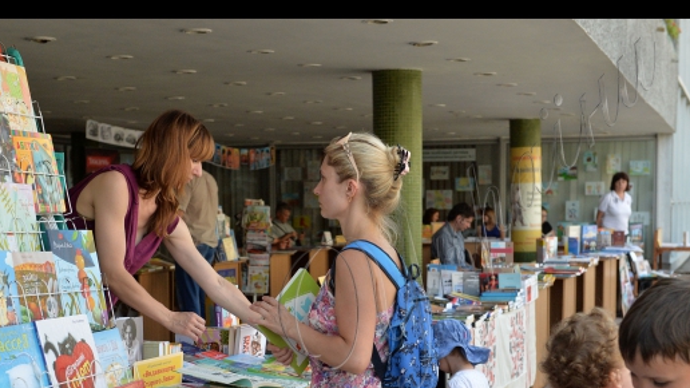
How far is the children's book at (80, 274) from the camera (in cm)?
289.0
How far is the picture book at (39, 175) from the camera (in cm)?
295.3
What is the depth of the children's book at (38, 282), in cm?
272.9
